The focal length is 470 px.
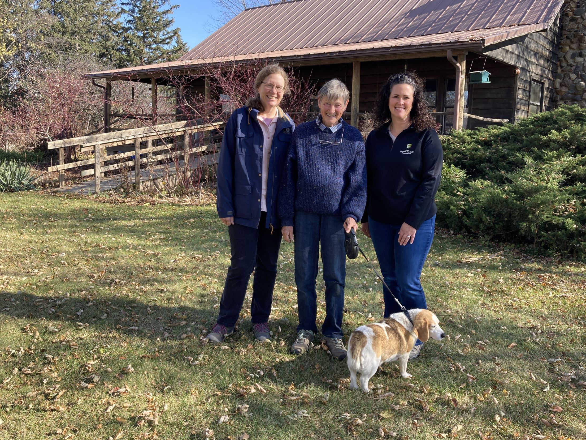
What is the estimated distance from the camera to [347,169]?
3220 mm

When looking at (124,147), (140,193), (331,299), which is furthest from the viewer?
(124,147)

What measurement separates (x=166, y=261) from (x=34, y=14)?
31.5 metres

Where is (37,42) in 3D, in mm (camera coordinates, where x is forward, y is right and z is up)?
(28751, -15531, 10790)

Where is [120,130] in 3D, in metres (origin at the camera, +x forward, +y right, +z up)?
(11.92, -4.34, 2.25)

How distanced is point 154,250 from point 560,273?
5.19 meters

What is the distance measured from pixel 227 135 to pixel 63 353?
200 cm

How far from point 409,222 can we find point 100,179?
34.7ft

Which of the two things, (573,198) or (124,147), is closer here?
(573,198)

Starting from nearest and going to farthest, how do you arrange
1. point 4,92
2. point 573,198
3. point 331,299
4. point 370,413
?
point 370,413 → point 331,299 → point 573,198 → point 4,92

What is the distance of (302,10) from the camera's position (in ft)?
55.7

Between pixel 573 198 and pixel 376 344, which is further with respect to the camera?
pixel 573 198

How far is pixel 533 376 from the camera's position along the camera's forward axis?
3.28 m

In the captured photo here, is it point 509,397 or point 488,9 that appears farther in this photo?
point 488,9

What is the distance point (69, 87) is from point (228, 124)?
1766 centimetres

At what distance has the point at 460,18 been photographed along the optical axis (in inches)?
484

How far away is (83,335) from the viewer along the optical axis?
3.84 meters

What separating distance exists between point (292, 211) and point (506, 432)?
185 cm

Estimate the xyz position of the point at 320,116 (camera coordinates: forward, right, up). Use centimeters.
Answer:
(324, 19, 71)

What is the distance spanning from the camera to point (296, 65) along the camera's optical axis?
12626 mm

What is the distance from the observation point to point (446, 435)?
266 centimetres

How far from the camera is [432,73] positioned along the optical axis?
12.6 metres

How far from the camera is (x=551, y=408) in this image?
2916mm
